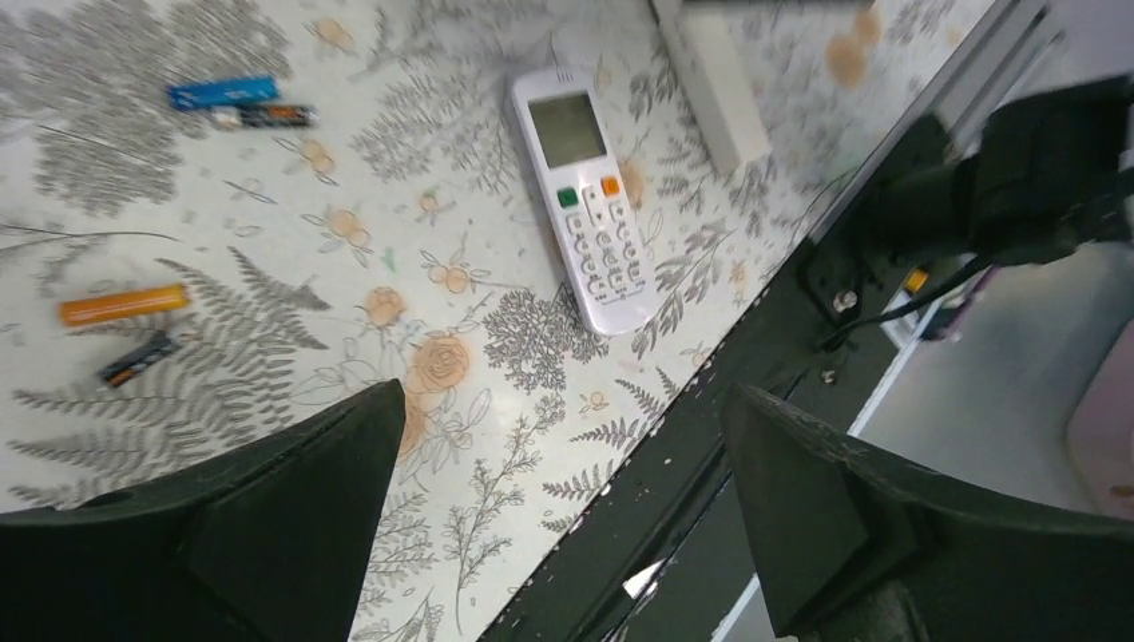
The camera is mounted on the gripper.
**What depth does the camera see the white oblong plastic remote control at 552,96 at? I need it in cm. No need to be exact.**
30 centimetres.

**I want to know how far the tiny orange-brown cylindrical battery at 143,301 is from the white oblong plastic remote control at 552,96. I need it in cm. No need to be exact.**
21 centimetres.

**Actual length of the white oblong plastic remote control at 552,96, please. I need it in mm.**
145 millimetres.

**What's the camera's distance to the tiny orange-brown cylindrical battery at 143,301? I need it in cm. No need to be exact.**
24 centimetres.

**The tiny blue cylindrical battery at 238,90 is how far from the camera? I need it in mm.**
252 millimetres.

